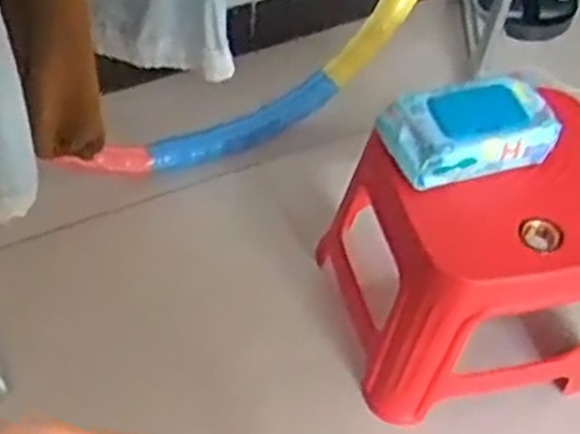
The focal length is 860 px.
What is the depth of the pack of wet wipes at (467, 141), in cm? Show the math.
Endpoints: (386, 149), (554, 111)
Physical size: about 18.5 cm
Apparent size = sqrt((554 - 386)^2 + (149 - 111)^2) = 172 px
Depth = focal length * physical size / apparent size = 860 * 18.5 / 172 = 92.5 cm
